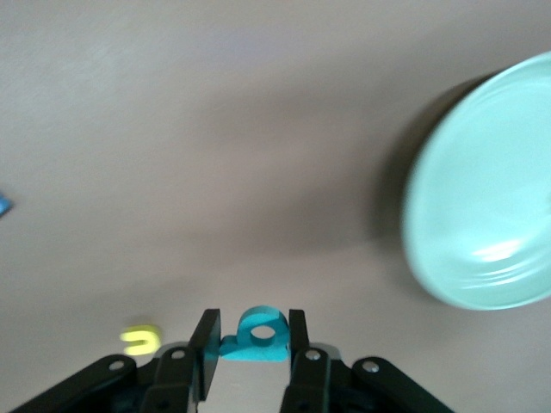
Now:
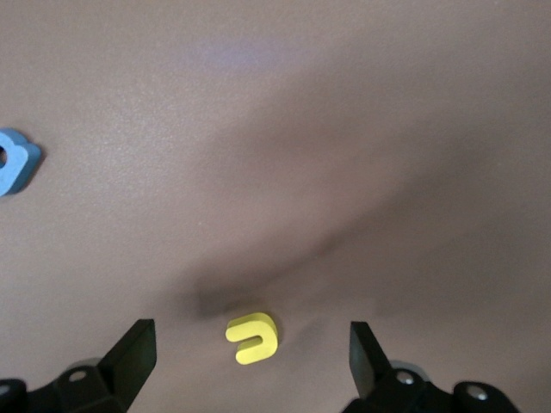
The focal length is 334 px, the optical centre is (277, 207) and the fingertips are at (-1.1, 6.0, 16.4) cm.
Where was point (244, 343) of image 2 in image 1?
[132, 343]
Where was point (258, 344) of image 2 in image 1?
[142, 344]
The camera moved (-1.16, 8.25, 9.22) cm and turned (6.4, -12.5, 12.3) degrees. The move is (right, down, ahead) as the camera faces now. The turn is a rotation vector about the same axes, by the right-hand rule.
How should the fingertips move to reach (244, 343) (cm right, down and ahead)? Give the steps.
In image 1: (132, 343)
Lens distortion: small
With the camera's turn undone = (132, 343) rotated by (-6.4, 12.5, -12.3) degrees = (241, 400)
Disparity in y = 400 − 343 = 57 px
Pixels from centre = 400 − 207 = 193 px
Depth = (focal length × move down − pixels from centre × move ahead) / disparity = (334 × 8.25 − 193 × 9.22) / 57 = (2755.5 − 1779.46) / 57 = 976.04 / 57 = 17.1 cm
Right of the camera = (x − centre x) × depth / focal length = (244 − 277) × 17.1 / 334 = -1.7 cm
Down from the camera = (y − centre y) × depth / focal length = (343 − 207) × 17.1 / 334 = 7.0 cm
From the fingertips = (right, down, depth) − fingertips = (-1.7, 7.0, 17.1) − (-1.1, 6.0, 16.4) = (-0.6, 1.0, 0.7) cm
Between the fingers? maybe
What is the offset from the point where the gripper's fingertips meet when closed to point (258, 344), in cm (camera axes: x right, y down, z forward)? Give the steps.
In image 1: (142, 344)
Lens distortion: small
With the camera's turn undone = (142, 344) rotated by (-6.4, 12.5, -12.3) degrees = (251, 400)
Disparity in y = 400 − 344 = 56 px
Pixels from centre = 400 − 207 = 193 px
Depth = (focal length × move down − pixels from centre × move ahead) / disparity = (334 × 8.25 − 193 × 9.22) / 56 = (2755.5 − 1779.46) / 56 = 976.04 / 56 = 17.4 cm
Right of the camera = (x − centre x) × depth / focal length = (258 − 277) × 17.4 / 334 = -1.0 cm
Down from the camera = (y − centre y) × depth / focal length = (344 − 207) × 17.4 / 334 = 7.1 cm
From the fingertips = (right, down, depth) − fingertips = (-1.0, 7.1, 17.4) − (-1.1, 6.0, 16.4) = (0.1, 1.1, 1.0) cm
Between the fingers? maybe
